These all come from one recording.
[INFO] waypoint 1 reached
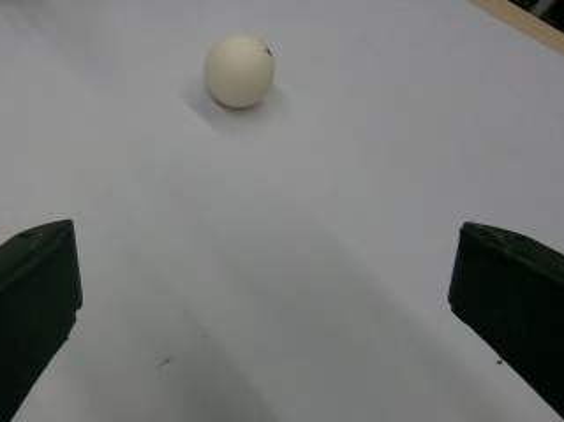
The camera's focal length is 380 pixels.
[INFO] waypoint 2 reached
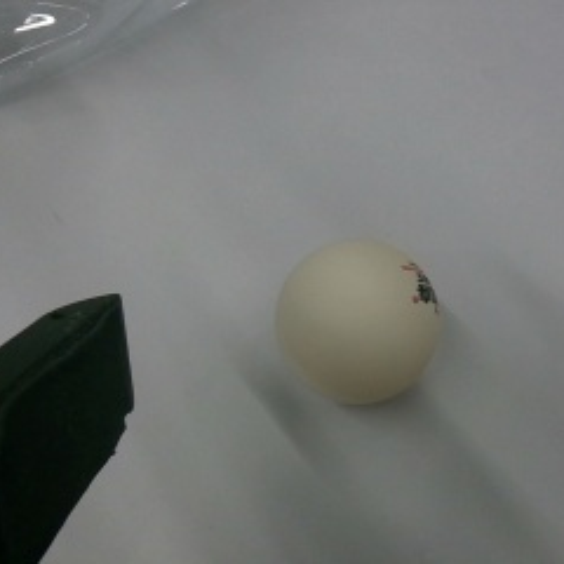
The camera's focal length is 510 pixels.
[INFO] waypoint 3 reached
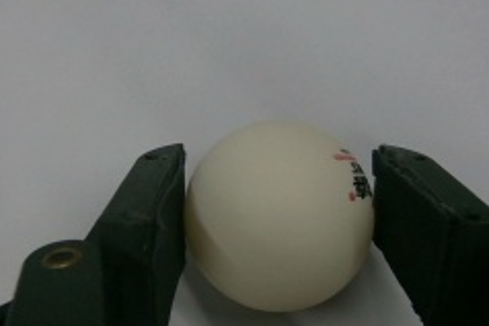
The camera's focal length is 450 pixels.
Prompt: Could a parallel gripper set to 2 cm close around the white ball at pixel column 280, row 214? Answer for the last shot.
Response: nope

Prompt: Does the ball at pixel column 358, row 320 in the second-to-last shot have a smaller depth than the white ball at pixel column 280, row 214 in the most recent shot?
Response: nope

